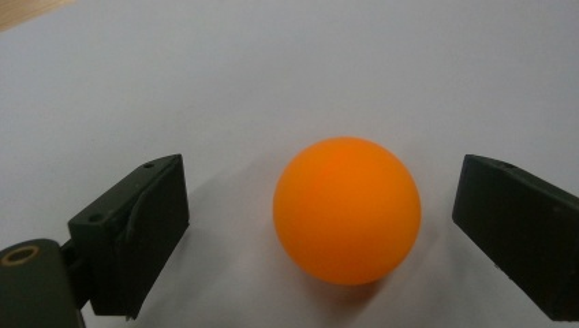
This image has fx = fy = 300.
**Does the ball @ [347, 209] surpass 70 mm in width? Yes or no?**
no

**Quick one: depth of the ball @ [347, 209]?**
Its depth is about 7.2 cm.

